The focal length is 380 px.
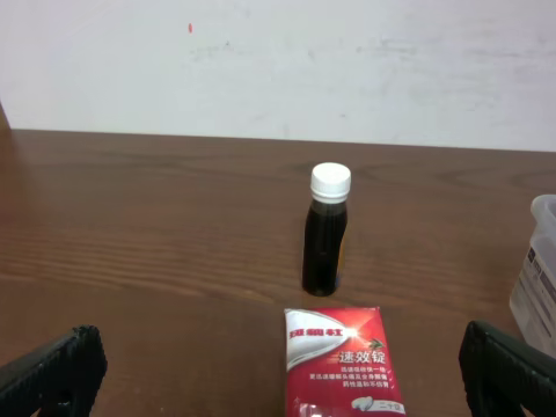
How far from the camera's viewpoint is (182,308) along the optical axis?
1.049 ft

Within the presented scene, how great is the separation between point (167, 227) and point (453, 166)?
1.316ft

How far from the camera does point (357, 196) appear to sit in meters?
0.470

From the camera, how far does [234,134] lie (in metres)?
0.621

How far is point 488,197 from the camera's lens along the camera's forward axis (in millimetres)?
466

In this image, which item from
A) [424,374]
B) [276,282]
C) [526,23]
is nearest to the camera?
[424,374]

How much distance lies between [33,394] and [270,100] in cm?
55.1

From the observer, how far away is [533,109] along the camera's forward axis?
0.539 meters

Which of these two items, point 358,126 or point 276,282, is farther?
point 358,126

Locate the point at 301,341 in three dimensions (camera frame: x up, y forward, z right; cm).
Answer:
(-8.8, 24.9, 1.6)

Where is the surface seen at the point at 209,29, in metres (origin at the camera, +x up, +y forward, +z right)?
(0.256, 0.535, -0.099)

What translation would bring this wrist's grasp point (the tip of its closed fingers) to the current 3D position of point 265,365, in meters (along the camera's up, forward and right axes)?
(-0.081, 0.180, -0.007)

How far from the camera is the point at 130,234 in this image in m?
0.408

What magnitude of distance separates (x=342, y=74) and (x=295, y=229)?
26.5 cm

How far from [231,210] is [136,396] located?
0.769 ft

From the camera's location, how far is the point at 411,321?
30.9 cm

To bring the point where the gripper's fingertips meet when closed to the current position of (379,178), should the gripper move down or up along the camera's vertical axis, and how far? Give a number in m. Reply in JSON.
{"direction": "up", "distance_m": 0.074}

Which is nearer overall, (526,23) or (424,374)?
(424,374)

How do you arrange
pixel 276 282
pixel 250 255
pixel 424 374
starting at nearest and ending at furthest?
1. pixel 424 374
2. pixel 276 282
3. pixel 250 255

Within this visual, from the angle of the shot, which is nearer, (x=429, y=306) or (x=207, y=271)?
(x=429, y=306)

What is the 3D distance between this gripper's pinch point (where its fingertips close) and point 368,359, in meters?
0.164

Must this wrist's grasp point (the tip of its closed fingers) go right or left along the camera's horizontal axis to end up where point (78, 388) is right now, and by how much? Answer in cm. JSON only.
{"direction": "left", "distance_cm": 4.3}

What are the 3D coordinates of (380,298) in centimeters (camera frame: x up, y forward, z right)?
(-7.9, 32.9, 9.0)

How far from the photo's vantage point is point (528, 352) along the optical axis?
75 mm

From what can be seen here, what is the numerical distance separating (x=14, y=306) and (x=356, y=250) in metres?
0.318

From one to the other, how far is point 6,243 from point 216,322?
0.261 m

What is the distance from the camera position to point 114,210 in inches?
17.64
